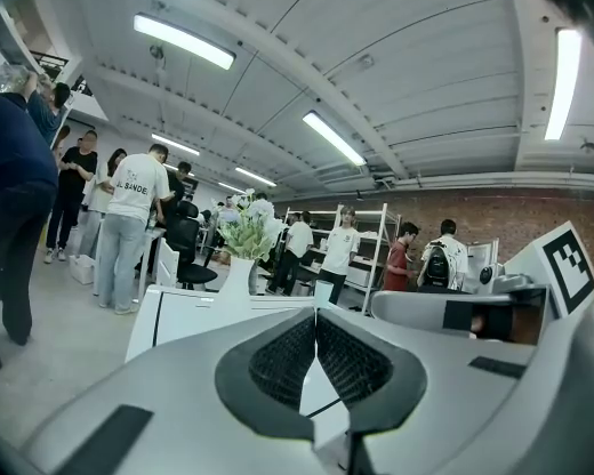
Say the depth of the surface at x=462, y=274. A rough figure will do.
Approx. 1.3 m.
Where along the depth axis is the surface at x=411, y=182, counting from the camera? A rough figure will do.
Approx. 2.4 m.
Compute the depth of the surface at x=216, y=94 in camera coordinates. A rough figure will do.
Approx. 2.0 m.
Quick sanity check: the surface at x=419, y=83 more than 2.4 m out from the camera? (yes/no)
No.
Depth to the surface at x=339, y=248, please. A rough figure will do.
Approx. 2.3 m.
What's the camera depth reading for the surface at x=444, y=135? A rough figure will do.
Approx. 1.5 m.
